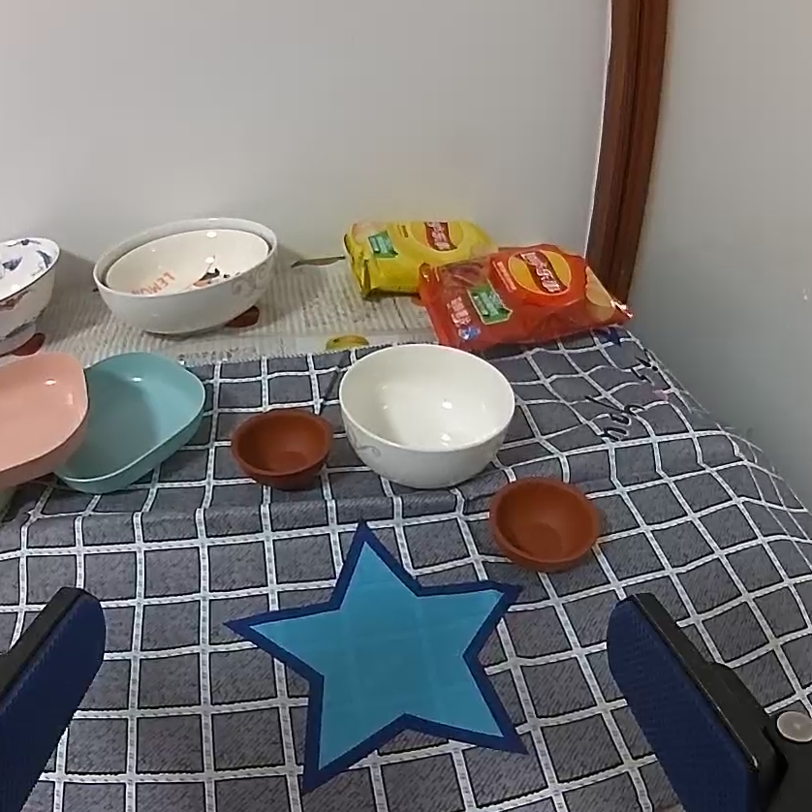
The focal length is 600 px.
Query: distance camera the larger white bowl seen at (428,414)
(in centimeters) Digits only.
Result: 45.0
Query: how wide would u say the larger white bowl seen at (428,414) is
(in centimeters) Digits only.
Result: 11.8
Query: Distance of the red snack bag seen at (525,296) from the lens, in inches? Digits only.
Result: 21.0
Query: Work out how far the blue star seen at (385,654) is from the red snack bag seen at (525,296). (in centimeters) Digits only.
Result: 35.7
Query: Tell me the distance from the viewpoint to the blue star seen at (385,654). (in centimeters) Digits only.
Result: 32.2
